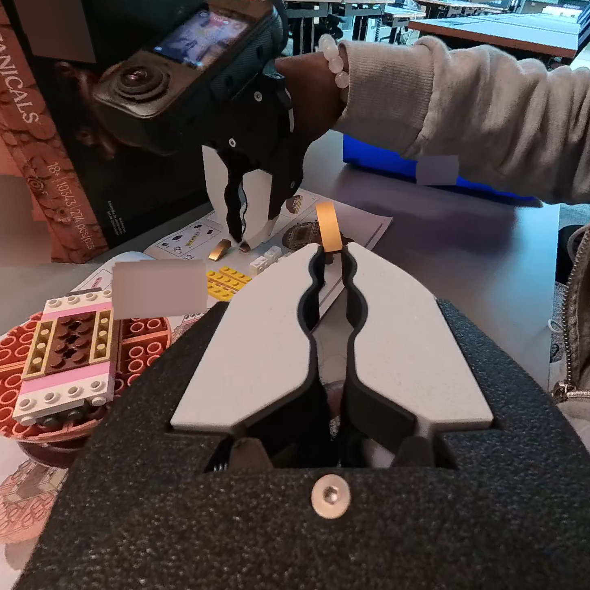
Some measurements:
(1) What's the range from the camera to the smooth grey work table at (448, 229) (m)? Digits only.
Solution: 0.362
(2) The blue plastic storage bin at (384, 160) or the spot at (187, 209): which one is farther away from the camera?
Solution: blue plastic storage bin at (384, 160)
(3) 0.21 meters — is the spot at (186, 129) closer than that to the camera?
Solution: yes
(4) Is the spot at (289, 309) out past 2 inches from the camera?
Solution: yes
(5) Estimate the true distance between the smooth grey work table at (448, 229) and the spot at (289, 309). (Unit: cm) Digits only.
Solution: 33.5
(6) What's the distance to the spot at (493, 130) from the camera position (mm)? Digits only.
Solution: 248
